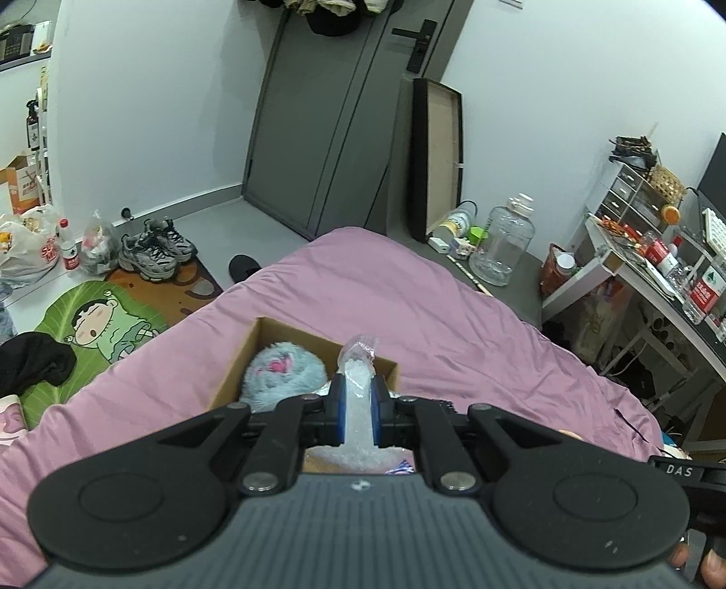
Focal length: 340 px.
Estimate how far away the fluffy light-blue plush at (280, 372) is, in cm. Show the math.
Real span: about 7.9 cm
Edges: (240, 389), (318, 358)
Span in the image = sqrt((318 - 240)^2 + (389 - 358)^2) = 84 px
Distance from the camera = focal length * real span / span in the image = 340 * 7.9 / 84 = 32.0 cm
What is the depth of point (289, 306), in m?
0.461
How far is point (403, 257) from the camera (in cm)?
63.5
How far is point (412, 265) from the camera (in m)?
0.624
